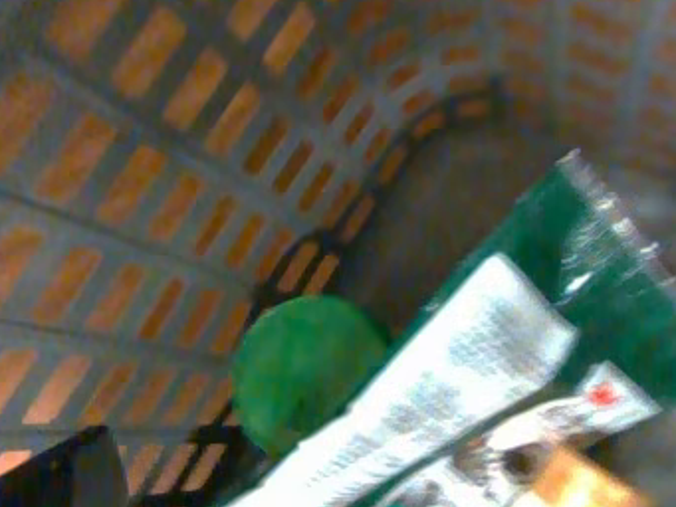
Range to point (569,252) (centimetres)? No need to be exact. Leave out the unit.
22
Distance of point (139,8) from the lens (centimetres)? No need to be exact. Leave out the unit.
18
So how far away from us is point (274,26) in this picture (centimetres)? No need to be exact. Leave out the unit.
22
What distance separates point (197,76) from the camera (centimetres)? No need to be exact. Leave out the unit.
21
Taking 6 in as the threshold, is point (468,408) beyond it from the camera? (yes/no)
Yes
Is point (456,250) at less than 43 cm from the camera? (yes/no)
Yes
